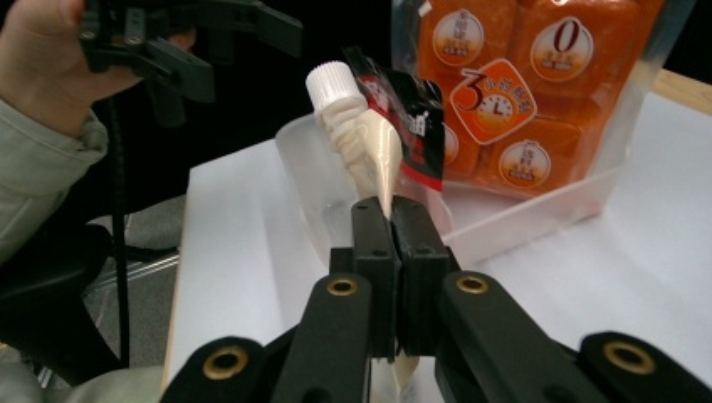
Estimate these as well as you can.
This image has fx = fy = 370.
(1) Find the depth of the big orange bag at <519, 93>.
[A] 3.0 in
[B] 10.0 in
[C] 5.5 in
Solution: [B]
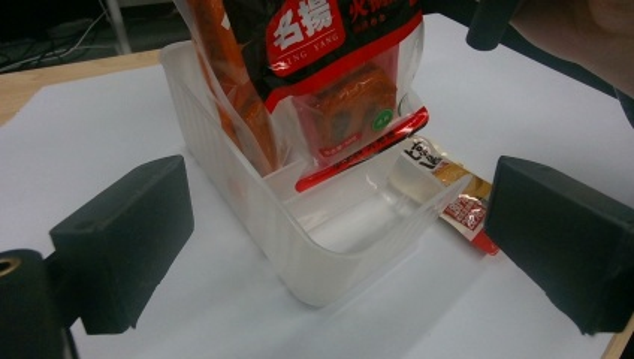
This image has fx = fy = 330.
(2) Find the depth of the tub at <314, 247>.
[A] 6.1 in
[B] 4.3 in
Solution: [A]
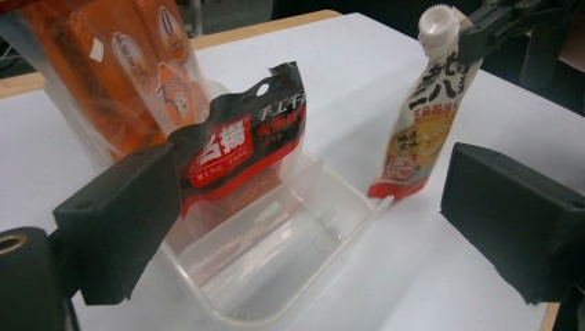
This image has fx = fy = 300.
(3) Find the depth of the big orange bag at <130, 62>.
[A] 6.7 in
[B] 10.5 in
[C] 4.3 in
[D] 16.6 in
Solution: [A]
